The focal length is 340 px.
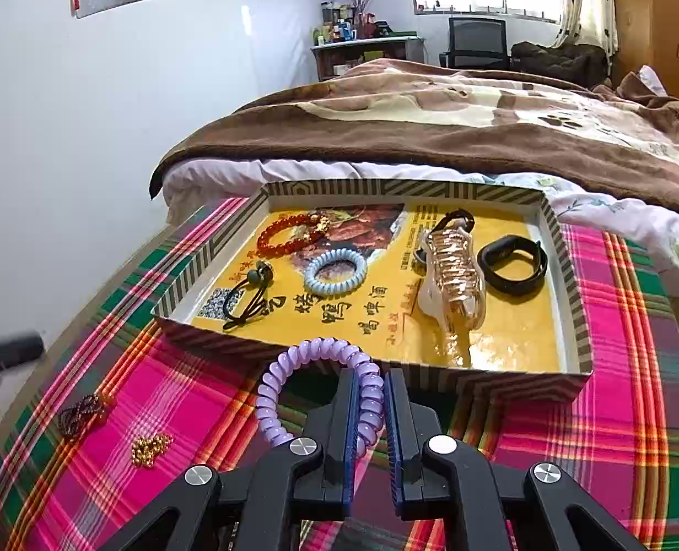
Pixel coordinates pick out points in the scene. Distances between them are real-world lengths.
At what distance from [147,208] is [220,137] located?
833 mm

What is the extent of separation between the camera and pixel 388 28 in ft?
6.85

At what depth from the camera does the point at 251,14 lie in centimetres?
153.8

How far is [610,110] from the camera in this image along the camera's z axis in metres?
0.92

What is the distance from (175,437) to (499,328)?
0.24 metres

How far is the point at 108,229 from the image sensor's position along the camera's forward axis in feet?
3.87

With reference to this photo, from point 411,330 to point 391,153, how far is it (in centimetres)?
45.8

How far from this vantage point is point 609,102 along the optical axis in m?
1.06

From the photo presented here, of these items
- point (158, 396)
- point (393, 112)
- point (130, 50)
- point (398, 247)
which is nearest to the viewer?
point (158, 396)

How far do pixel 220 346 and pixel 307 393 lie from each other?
0.246 ft

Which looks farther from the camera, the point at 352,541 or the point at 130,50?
the point at 130,50

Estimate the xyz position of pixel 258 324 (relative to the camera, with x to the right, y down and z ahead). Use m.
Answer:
(-0.066, 0.039, 0.268)

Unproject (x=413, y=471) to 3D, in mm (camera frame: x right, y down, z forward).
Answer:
(16, 45, 67)

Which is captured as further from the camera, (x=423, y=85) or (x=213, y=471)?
(x=423, y=85)

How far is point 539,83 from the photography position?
4.291 feet

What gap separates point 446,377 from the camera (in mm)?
179

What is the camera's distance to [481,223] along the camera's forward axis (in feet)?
1.06

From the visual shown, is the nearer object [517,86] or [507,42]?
[517,86]

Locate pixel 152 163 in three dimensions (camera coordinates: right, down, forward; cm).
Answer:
(-85.6, -51.6, 131.6)

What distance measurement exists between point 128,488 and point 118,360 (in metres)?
0.13

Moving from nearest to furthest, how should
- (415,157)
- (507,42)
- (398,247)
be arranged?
1. (398,247)
2. (415,157)
3. (507,42)

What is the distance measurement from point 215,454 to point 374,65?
70.43 inches

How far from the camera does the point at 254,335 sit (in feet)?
0.85
